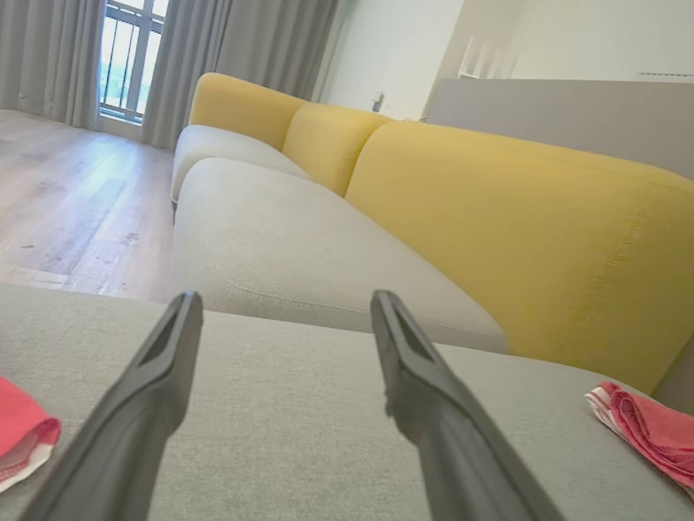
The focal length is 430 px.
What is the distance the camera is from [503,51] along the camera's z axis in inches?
76.96

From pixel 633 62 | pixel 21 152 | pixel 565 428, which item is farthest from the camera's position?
pixel 21 152

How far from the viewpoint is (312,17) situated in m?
3.409

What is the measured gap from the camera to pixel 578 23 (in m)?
1.673

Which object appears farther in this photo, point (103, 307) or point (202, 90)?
point (202, 90)

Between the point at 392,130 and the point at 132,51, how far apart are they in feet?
8.893

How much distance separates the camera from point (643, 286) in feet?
2.518

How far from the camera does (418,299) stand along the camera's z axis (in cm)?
73.9

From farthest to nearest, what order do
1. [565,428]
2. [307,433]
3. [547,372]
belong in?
[547,372]
[565,428]
[307,433]

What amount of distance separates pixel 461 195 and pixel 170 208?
4.478 feet

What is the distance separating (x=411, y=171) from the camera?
1331mm

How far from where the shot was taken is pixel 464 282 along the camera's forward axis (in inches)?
39.33

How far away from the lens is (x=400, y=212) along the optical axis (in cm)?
132.5

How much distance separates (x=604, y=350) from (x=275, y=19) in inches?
132.85

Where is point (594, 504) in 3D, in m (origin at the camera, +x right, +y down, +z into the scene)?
(0.176, 0.175, 0.325)

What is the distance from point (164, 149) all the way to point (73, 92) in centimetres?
76.6

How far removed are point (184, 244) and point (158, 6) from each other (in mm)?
3208

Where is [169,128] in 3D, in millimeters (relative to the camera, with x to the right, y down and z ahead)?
(-1409, -1054, 3302)

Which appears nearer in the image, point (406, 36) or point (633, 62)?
point (633, 62)

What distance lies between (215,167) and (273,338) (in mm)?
1027

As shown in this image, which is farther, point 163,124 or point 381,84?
point 163,124

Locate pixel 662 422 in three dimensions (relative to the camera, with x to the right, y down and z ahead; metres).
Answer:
(0.296, 0.153, 0.439)

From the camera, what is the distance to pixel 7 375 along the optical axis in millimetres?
232
